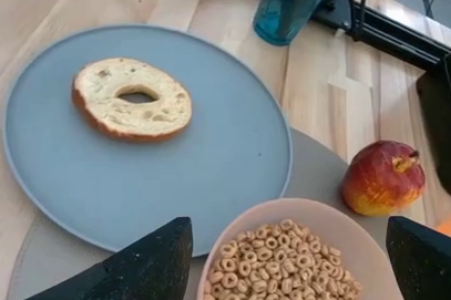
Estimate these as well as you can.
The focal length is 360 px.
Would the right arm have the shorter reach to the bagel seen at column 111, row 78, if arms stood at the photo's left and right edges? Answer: No.
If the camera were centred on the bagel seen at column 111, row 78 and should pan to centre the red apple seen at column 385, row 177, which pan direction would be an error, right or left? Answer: Left.
